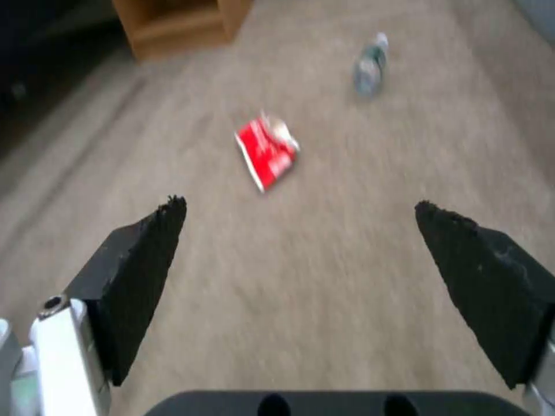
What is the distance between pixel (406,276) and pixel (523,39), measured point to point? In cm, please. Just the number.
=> 56.2
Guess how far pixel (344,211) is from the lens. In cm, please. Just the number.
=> 45.1
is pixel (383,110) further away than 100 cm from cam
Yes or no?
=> No
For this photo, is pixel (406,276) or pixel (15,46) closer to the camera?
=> pixel (406,276)
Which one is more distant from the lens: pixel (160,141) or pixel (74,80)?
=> pixel (74,80)
